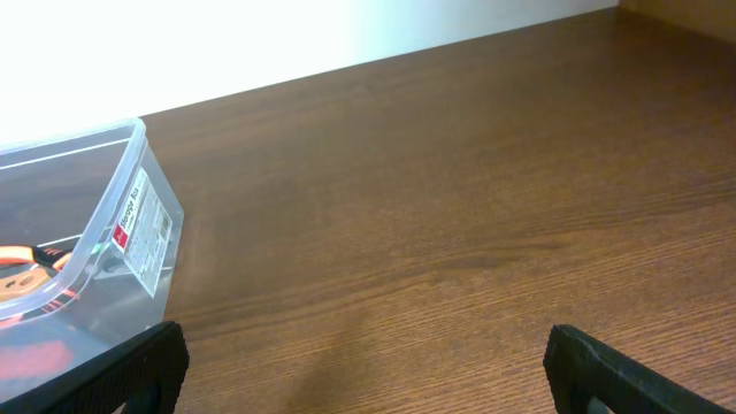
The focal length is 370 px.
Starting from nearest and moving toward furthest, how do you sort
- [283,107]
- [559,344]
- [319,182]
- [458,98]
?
1. [559,344]
2. [319,182]
3. [458,98]
4. [283,107]

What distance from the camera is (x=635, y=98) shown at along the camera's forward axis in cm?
40.5

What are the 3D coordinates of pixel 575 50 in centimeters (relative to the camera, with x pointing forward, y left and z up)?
(51.3, -29.2, 21.6)

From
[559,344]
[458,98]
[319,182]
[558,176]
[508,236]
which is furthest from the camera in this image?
[458,98]

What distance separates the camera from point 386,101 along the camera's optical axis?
0.480m

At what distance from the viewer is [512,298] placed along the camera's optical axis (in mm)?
249

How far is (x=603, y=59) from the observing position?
19.05 inches

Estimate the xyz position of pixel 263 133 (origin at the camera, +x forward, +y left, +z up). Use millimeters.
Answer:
(461, 125, 89)

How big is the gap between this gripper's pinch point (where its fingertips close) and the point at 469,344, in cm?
15.8

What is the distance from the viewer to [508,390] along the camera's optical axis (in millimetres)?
207

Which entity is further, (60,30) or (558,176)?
(60,30)

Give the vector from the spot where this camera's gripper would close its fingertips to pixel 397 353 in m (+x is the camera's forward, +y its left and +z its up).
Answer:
(0.137, -0.021, -0.057)

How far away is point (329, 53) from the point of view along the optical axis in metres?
0.565

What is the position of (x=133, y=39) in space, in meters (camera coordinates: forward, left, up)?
(0.496, 0.309, 0.223)

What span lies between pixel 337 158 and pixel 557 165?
21.5 cm

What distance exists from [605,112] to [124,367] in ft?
1.509

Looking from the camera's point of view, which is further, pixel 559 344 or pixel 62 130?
pixel 62 130

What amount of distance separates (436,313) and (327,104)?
0.340m

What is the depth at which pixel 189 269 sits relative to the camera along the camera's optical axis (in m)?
0.311

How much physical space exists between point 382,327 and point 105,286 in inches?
6.68

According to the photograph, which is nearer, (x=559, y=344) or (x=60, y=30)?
(x=559, y=344)

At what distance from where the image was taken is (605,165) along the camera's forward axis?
0.332m

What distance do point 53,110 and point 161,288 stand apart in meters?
0.430

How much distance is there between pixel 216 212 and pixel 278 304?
0.137 metres

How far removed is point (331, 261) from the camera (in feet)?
0.967

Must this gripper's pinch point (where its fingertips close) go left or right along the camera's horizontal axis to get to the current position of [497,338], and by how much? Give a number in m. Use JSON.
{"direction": "right", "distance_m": 0.082}

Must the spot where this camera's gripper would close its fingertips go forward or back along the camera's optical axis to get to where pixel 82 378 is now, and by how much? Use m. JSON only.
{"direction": "back", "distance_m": 0.031}
